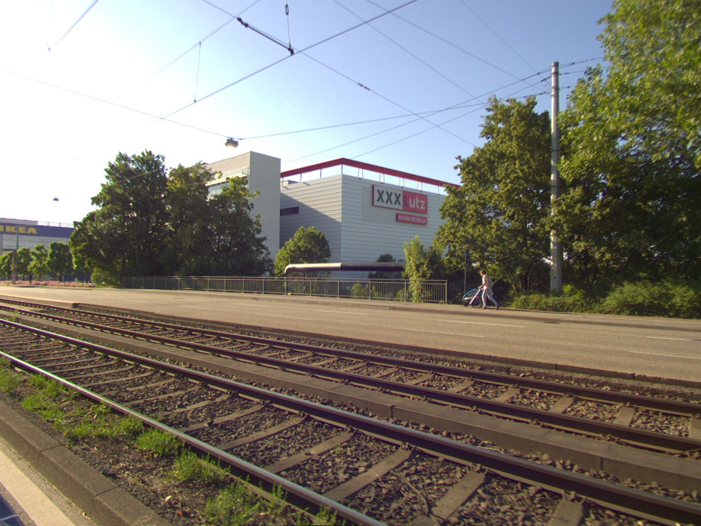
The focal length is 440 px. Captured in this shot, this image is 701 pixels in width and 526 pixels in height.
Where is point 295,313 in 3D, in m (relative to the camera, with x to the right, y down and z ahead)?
(-2.51, 2.24, 19.71)

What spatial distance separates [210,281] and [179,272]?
10.9 metres

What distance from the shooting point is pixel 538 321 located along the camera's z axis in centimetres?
1671

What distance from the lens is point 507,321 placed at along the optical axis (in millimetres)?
17432

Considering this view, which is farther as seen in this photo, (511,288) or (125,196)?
(125,196)

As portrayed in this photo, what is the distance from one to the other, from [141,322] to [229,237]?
36.4 m

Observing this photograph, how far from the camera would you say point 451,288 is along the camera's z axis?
78.4ft

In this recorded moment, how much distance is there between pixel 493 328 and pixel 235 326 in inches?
330

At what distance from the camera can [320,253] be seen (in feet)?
191

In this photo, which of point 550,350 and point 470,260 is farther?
point 470,260

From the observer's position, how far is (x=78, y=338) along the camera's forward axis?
1050 centimetres

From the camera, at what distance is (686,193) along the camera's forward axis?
21.6 metres

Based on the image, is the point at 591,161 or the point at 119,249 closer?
the point at 591,161

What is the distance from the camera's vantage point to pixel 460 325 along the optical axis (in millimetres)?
15688

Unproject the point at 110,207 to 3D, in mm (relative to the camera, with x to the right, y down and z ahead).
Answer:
(-28613, -6436, 50087)

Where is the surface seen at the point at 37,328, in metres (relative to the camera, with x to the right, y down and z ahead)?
(-9.29, 1.88, 12.36)

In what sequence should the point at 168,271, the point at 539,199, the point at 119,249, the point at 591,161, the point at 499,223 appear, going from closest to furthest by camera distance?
the point at 591,161
the point at 539,199
the point at 499,223
the point at 119,249
the point at 168,271

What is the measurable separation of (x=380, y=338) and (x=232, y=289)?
33.4 m

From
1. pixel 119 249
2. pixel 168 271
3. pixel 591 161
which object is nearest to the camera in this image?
pixel 591 161

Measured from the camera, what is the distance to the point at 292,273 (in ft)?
179

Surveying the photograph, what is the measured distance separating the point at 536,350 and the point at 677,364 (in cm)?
242

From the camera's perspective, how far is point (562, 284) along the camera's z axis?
21064 millimetres

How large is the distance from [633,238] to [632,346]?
10.2 meters
